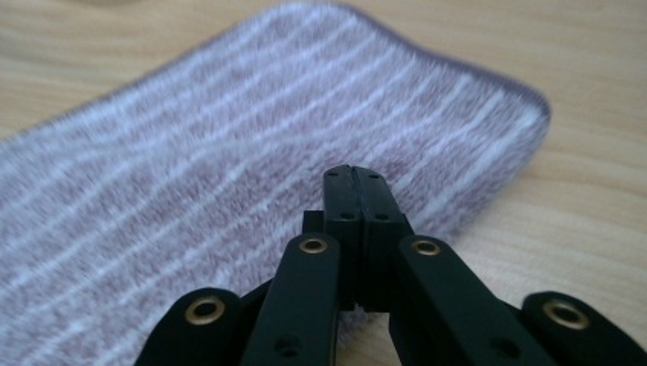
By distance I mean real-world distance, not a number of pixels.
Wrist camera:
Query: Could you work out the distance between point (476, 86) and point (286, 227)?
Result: Looks like 0.101 metres.
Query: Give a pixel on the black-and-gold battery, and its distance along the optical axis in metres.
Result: No black-and-gold battery in view, so I can't say.
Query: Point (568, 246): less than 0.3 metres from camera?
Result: yes
